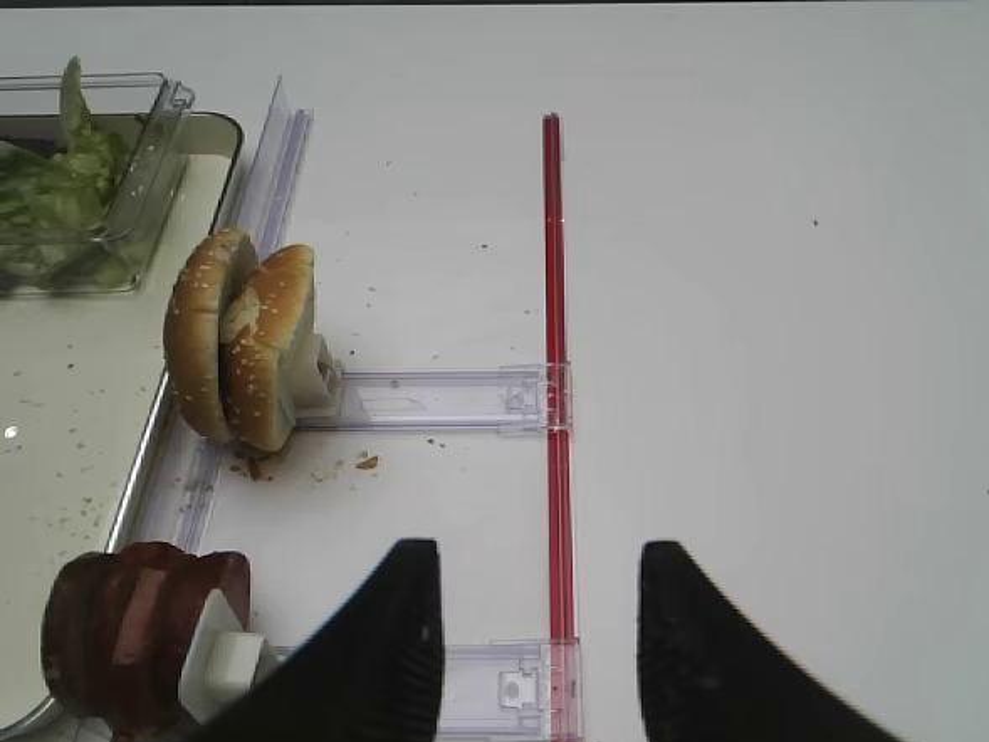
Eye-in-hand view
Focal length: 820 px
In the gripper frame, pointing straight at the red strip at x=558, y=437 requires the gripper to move down.
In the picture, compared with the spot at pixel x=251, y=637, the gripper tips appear higher.
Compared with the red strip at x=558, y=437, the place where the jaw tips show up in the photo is lower.
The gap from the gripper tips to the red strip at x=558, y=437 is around 259 millimetres.
